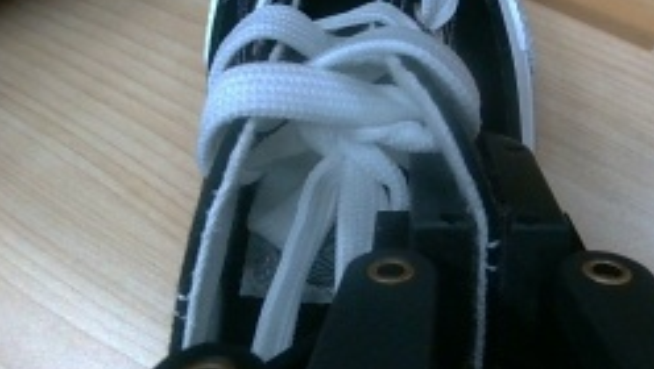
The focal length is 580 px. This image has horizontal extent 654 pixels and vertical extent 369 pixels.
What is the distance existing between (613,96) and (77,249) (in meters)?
0.19

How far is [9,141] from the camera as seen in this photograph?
22.4 cm

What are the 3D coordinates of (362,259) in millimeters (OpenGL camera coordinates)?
(5, -10, -76)

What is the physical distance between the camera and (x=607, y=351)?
5.7 centimetres

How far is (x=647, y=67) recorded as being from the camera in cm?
18.8

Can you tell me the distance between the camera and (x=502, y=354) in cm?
8.1

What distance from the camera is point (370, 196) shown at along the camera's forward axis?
4.24 inches

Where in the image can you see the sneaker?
(352, 38)

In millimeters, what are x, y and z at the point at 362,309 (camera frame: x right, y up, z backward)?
(4, -14, -67)

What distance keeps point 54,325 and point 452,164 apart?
155 millimetres

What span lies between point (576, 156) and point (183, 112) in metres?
0.14

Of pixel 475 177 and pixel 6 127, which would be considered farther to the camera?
pixel 6 127

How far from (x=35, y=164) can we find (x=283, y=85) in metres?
0.15

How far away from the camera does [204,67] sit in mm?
220

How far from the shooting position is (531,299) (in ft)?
0.26

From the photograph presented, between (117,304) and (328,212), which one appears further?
(117,304)

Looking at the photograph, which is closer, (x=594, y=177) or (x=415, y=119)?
(x=415, y=119)

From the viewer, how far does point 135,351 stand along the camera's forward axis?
0.19 m
